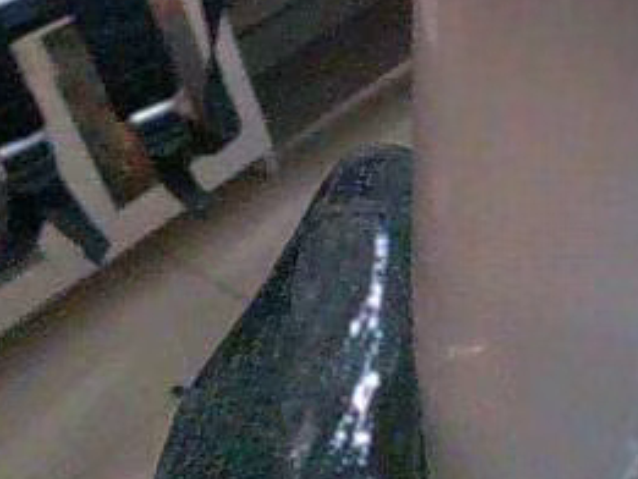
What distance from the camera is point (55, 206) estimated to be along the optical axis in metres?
0.595

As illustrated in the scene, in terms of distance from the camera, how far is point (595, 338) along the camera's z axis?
0.057 metres

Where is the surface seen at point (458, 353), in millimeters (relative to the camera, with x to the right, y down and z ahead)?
(9, 7, 62)

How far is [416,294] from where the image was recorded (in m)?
0.064

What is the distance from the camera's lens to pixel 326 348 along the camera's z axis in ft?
0.206

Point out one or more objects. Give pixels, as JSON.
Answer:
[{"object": "handle", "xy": [609, 57]}]

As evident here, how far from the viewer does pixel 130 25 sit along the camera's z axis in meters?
0.569

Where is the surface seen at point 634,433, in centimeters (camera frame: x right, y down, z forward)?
(1.9, 1.2, 6.1)

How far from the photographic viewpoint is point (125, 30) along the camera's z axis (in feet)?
1.863

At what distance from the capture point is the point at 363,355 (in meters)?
0.063

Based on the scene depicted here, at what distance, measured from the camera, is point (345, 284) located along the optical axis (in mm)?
66
